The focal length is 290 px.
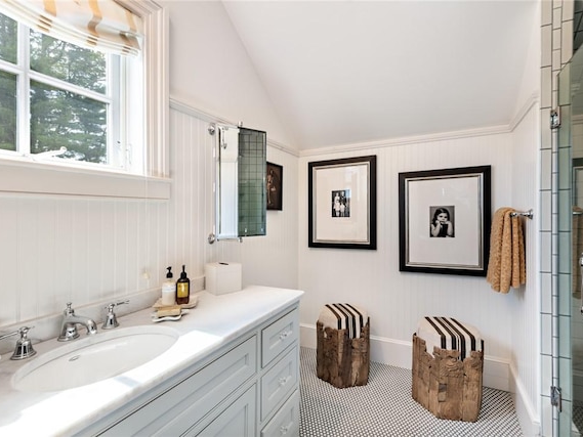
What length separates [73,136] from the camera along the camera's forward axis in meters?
1.29

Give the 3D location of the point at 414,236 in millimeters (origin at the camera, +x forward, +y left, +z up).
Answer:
(2401, -1034, -154)

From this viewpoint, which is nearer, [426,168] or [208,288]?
[208,288]

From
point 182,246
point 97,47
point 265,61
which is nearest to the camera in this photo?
point 97,47

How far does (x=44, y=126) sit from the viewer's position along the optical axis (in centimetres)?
120

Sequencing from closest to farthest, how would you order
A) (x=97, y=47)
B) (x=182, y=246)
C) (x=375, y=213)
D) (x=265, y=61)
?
(x=97, y=47) → (x=182, y=246) → (x=265, y=61) → (x=375, y=213)

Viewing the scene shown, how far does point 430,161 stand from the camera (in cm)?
237

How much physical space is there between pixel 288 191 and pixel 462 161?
4.87 feet

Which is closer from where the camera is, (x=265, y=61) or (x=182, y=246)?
(x=182, y=246)

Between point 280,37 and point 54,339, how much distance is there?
2.05 meters

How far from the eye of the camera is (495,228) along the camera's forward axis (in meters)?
1.90

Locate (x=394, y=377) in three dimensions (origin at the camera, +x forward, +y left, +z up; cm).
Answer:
(231, -84, -128)

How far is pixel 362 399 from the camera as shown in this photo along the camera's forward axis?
204cm

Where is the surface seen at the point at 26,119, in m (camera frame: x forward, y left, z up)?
(1.15, 1.01, 0.38)

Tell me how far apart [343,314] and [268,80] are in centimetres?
192

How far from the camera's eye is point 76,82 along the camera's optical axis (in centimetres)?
131

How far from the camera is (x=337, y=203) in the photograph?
107 inches

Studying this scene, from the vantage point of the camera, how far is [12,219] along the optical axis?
102cm

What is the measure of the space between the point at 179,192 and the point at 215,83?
0.77 meters

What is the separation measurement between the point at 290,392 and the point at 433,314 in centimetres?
142

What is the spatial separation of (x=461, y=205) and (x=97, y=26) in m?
2.47

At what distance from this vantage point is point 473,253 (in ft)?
7.20
